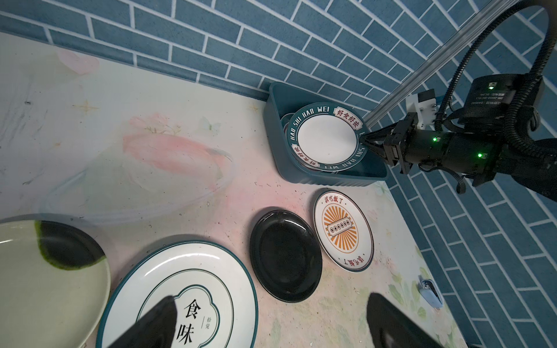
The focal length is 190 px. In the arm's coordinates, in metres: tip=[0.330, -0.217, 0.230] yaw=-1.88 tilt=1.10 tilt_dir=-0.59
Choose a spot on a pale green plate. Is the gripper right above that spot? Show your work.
Pale green plate: at (45, 271)
Going straight down, the gripper lands at: (188, 316)
Offset right in the picture ≈ -0.160 m
Offset up in the picture ≈ 0.039 m
Picture right, in the arm's axes = (cos(yaw), sin(yaw)) = (cos(-1.88), sin(-1.88)) = (-0.304, -0.953)
Picture up, in the arm's axes = (-sin(yaw), cos(yaw)) = (0.953, -0.304)
Move = offset right * picture right + offset up * picture up = -0.160 * (-0.304, -0.953) + 0.039 * (0.953, -0.304) = (0.086, 0.141) m
Target = tip + move = (0.330, -0.217) + (0.086, 0.141) = (0.416, -0.076) m
Length of the move = sqrt(0.086^2 + 0.141^2) = 0.165 m
Lined up (within 0.02 m)? 0.165 >= 0.02, so no
